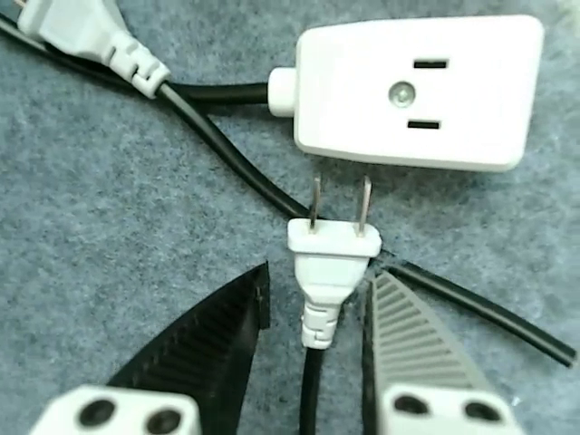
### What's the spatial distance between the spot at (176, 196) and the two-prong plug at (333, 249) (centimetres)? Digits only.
6.1

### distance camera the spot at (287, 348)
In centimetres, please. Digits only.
15.5

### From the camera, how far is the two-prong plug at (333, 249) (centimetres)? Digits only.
12.4

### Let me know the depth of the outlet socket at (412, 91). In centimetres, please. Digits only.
10.6

